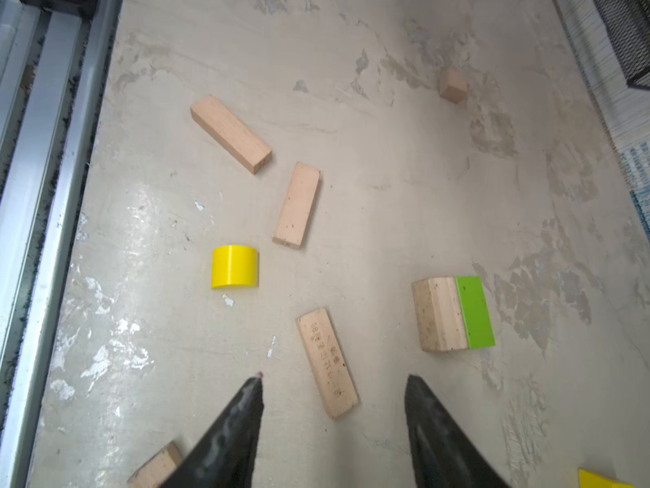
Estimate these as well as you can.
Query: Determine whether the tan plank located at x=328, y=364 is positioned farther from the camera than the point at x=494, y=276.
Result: No
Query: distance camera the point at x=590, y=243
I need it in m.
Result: Approx. 0.360 m
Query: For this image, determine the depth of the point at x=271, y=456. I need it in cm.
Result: Approx. 20.5 cm
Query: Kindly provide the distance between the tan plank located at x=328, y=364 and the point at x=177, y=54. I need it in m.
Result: Approx. 0.308 m
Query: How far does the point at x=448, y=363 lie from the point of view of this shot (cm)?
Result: Approx. 26.0 cm
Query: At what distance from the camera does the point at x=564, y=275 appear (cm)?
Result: Approx. 33.2 cm
